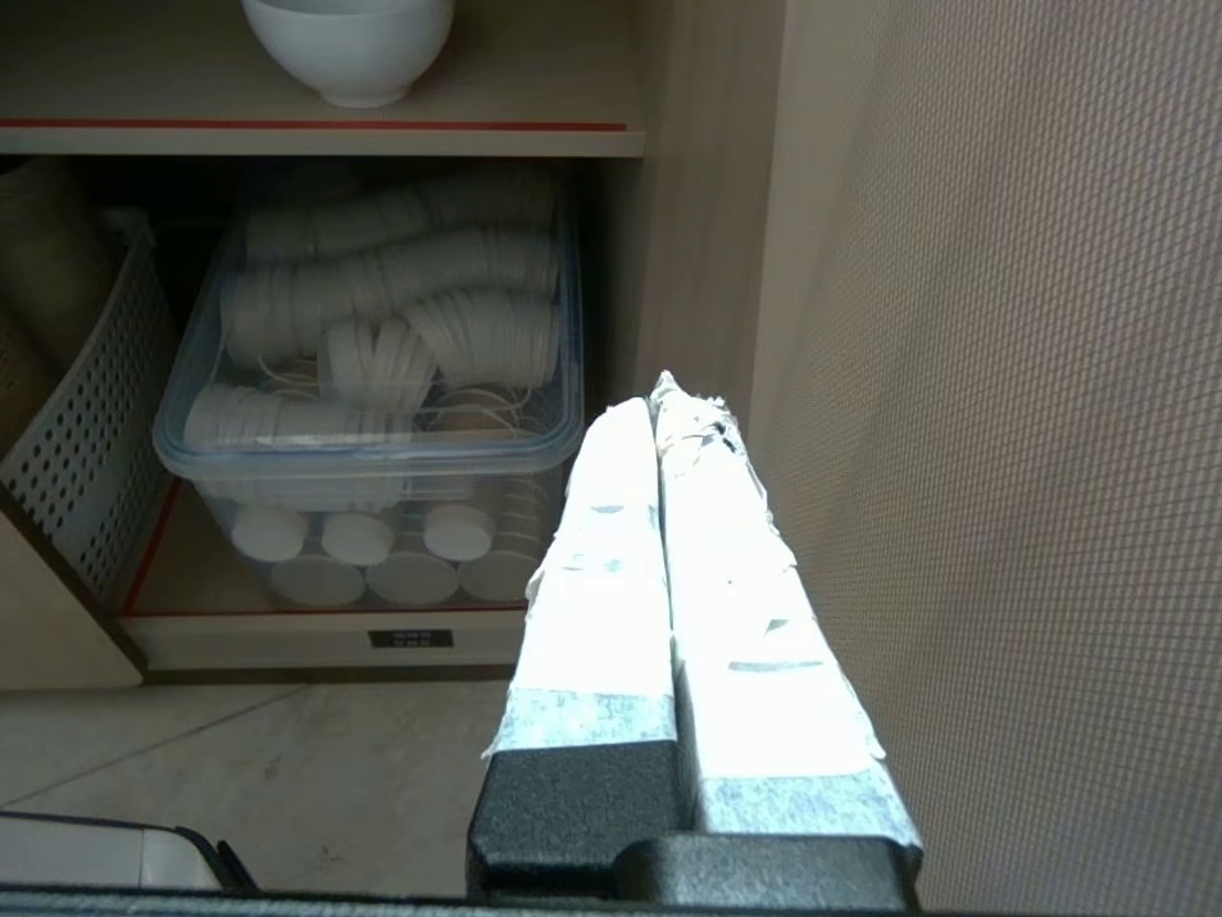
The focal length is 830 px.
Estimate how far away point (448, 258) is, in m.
0.72
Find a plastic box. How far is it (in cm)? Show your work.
Location: (381, 502)
Endpoints: (164, 395), (581, 382)
Apparent size = √((581 − 164)² + (395 − 382)²) = 417 px
Physical size ≈ 30.2 cm
Distance = focal length × physical size / apparent size = 830 × 30.2 / 417 = 60.1 cm
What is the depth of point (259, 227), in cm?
73.1
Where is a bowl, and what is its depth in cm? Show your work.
Location: (358, 46)
Endpoints: (269, 54), (437, 54)
Apparent size = 437 − 269 = 168 px
Physical size ≈ 9.3 cm
Distance = focal length × physical size / apparent size = 830 × 9.3 / 168 = 45.9 cm
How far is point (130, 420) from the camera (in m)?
0.74
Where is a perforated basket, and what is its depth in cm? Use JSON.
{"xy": [85, 476], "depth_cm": 68.3}
